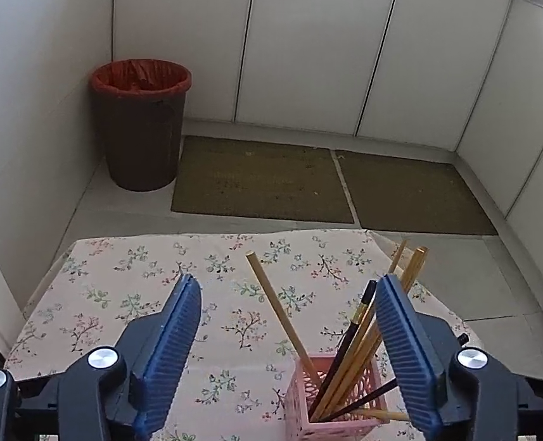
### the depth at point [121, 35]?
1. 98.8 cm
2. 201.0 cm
1

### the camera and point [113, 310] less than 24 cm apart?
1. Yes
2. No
2

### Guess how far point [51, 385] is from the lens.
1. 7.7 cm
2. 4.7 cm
1

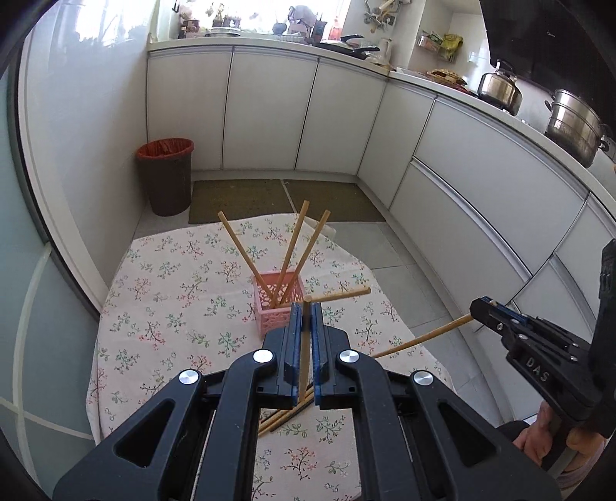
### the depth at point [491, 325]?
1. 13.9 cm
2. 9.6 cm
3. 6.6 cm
1

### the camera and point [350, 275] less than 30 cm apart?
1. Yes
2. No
2

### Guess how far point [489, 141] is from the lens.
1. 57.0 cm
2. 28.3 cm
1

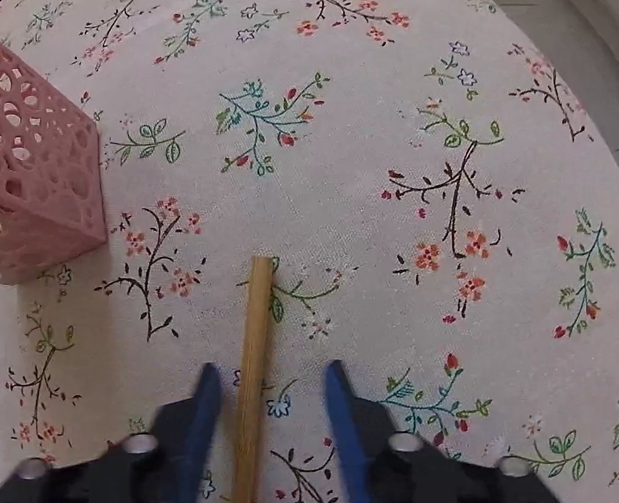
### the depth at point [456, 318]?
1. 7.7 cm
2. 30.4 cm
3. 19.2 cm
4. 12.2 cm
4

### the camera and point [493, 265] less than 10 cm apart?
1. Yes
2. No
2

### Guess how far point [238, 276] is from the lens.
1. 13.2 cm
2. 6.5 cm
1

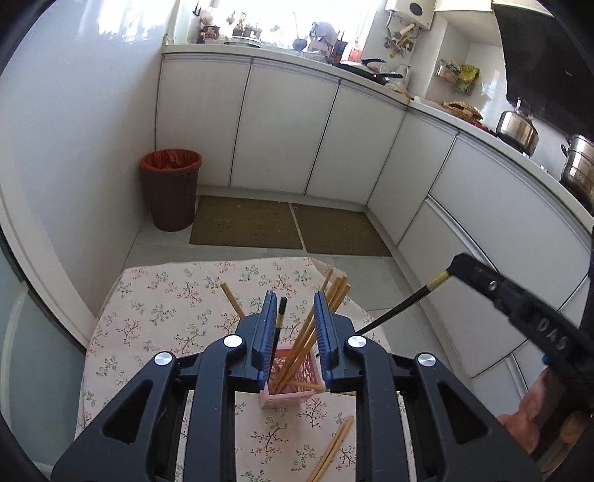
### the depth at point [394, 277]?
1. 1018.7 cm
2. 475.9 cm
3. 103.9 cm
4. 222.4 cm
3

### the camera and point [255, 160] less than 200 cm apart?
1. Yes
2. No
1

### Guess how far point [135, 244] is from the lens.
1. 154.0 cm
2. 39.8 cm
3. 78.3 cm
3

